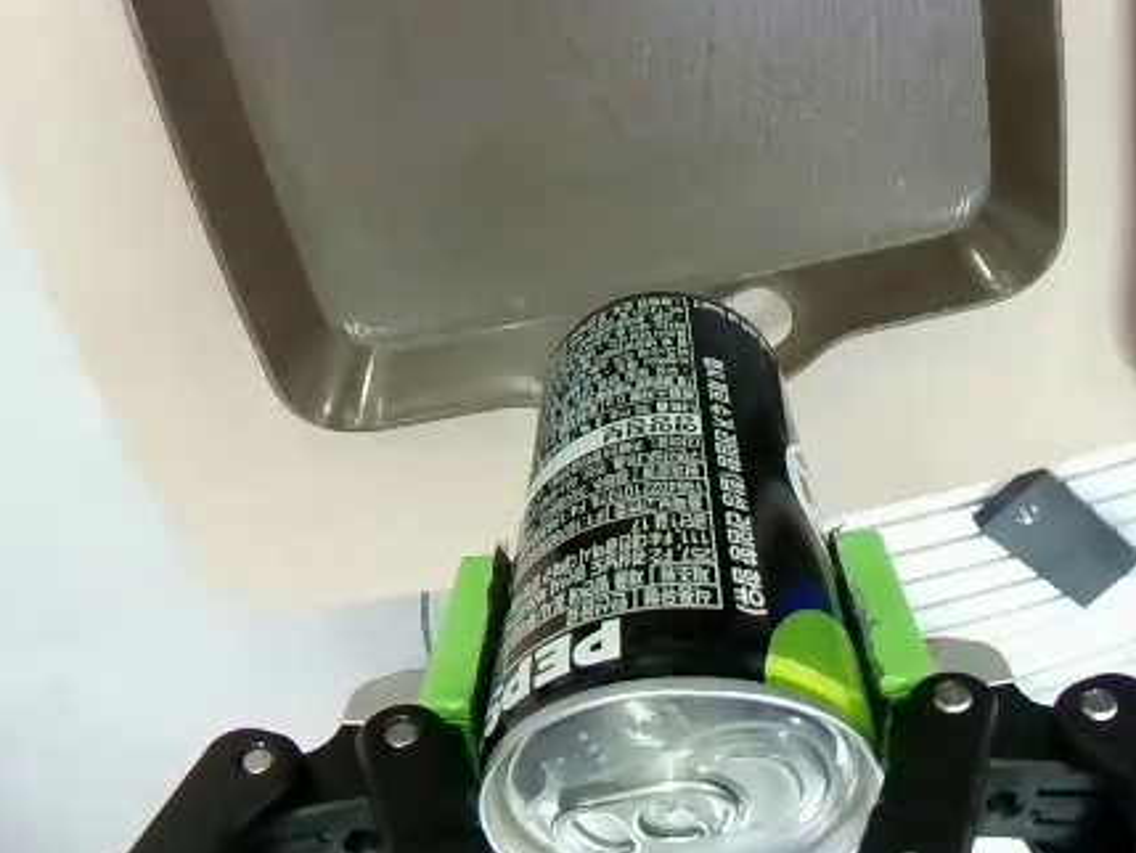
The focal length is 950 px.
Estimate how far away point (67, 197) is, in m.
0.306
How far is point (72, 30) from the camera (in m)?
0.275
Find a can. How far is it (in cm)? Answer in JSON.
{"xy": [679, 766], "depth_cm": 10.3}
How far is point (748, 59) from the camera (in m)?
0.303
